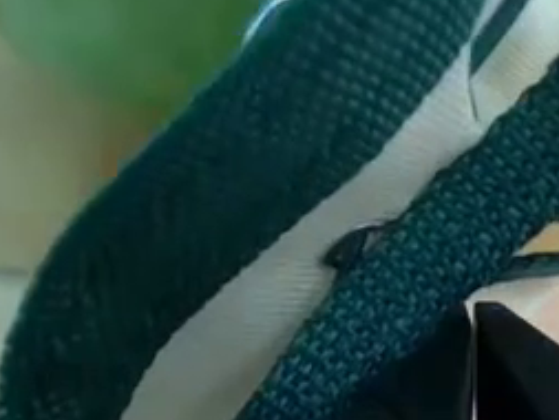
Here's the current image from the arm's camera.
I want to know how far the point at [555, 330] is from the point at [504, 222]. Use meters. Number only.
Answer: 0.100
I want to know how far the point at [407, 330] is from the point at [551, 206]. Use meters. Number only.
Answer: 0.023
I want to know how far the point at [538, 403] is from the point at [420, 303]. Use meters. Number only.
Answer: 0.022
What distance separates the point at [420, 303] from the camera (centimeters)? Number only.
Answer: 8.8
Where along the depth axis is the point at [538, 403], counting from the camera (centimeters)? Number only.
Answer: 6.9
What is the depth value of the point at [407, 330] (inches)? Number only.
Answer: 3.4
